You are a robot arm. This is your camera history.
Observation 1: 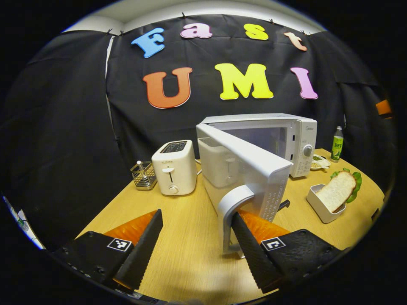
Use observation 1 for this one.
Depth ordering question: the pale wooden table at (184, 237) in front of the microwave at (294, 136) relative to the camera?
yes
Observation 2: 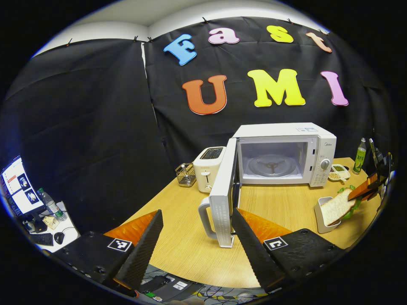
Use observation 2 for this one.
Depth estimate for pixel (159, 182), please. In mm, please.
Maybe 1006 millimeters.
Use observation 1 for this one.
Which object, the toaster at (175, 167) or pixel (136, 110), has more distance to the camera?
Pixel (136, 110) lies farther out.
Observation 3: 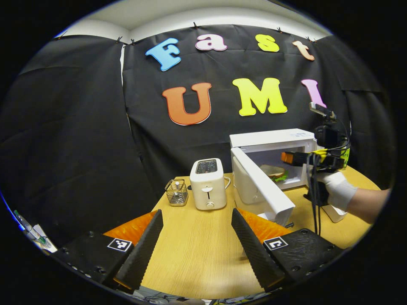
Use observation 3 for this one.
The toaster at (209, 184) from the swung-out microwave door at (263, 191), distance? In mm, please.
265 millimeters or so.
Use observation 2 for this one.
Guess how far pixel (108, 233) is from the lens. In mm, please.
About 72 millimeters.
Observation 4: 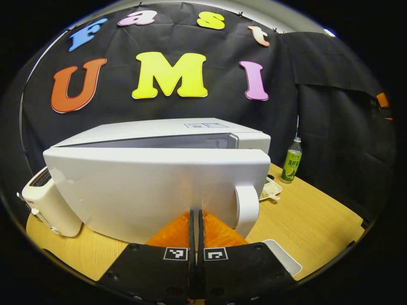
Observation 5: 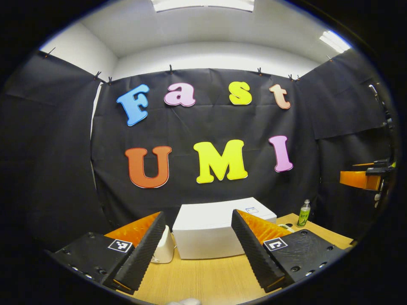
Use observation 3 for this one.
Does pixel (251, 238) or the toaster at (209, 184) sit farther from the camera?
The toaster at (209, 184) is further.
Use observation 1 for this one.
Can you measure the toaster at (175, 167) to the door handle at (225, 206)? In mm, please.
Straight line: 294 millimeters.
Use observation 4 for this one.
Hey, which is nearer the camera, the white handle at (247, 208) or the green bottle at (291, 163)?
Looks like the white handle.
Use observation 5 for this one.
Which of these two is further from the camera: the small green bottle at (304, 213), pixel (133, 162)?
It would be pixel (133, 162).
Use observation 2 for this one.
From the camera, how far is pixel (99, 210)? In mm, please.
Close to 627 millimeters.
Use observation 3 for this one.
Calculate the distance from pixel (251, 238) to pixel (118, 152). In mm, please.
About 836 millimeters, straight-line.
